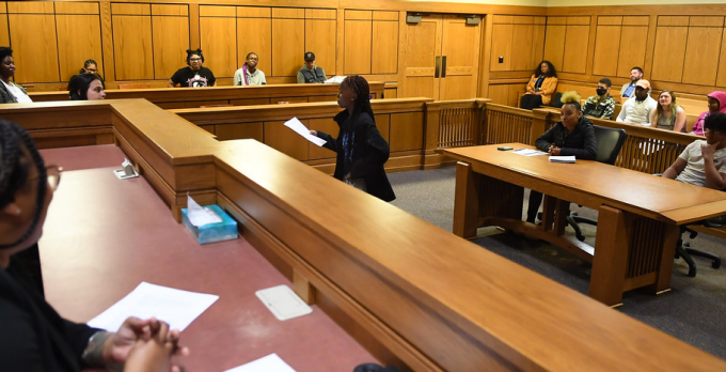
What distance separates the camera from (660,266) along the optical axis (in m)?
4.22

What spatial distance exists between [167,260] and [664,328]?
10.1 ft

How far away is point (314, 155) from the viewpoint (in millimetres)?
7082

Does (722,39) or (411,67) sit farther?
(411,67)

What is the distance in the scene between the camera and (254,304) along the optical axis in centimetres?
202

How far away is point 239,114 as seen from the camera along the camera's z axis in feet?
21.5

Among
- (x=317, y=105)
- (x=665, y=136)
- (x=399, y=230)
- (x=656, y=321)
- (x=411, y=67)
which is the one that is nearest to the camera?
(x=399, y=230)

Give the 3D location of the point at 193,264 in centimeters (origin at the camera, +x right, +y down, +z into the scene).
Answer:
(-66, 31, 236)

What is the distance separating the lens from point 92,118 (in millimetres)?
4590

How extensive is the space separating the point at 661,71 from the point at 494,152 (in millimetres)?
7043

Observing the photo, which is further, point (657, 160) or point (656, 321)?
point (657, 160)

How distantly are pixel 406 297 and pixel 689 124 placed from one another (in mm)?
8075

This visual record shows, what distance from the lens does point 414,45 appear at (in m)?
11.7

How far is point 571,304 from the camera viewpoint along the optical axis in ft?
4.44

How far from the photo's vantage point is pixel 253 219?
2.46 m

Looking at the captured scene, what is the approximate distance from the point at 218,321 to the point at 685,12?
1076 cm

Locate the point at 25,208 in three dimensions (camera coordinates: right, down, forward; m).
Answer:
(-0.60, 0.04, 1.06)

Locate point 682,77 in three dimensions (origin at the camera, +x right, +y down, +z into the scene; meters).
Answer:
(5.49, -1.86, 10.32)

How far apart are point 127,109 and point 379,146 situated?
1870 mm

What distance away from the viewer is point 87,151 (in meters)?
4.43

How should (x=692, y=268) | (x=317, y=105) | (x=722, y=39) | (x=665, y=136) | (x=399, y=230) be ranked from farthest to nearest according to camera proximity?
(x=722, y=39) > (x=317, y=105) > (x=665, y=136) > (x=692, y=268) > (x=399, y=230)

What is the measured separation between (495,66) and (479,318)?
39.5 feet

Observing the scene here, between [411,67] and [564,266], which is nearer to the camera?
[564,266]
